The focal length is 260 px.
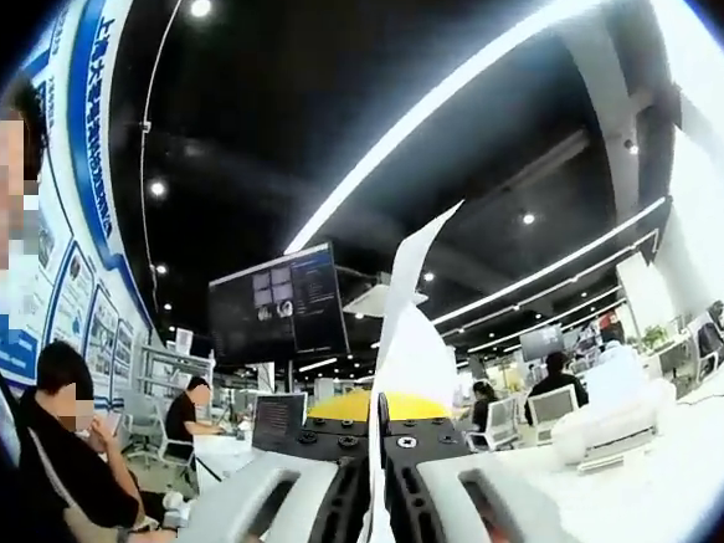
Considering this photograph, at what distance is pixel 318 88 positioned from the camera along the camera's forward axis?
5.198ft

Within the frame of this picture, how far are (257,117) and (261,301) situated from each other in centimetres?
166.3

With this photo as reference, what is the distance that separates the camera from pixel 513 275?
145.42 inches

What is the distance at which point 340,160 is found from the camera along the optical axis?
2.14 meters

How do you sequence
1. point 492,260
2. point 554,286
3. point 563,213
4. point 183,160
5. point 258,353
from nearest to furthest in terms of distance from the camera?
1. point 258,353
2. point 183,160
3. point 563,213
4. point 492,260
5. point 554,286

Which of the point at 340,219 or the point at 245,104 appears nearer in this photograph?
the point at 245,104

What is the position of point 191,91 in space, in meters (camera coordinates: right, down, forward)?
(-1.373, -1.415, 1.365)

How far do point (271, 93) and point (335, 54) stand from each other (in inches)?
22.50

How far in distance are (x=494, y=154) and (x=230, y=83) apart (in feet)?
7.68

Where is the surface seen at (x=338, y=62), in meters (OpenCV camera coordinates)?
(-0.192, -1.476, 1.415)

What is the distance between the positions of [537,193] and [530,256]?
1.29 meters

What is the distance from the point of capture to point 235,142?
6.136 feet

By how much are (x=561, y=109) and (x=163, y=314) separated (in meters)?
6.65

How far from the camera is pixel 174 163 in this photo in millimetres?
1889

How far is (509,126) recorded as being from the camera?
1750mm

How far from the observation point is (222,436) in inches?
67.81

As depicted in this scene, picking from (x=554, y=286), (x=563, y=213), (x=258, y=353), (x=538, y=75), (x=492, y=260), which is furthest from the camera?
(x=554, y=286)

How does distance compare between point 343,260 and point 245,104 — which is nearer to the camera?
point 245,104

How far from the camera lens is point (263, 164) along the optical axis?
6.909ft

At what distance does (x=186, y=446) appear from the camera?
1.46 metres

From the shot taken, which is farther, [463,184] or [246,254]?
[246,254]

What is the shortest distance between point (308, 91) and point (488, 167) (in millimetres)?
1742

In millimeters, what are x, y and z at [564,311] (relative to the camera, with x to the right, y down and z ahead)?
(4633, 917, 4653)
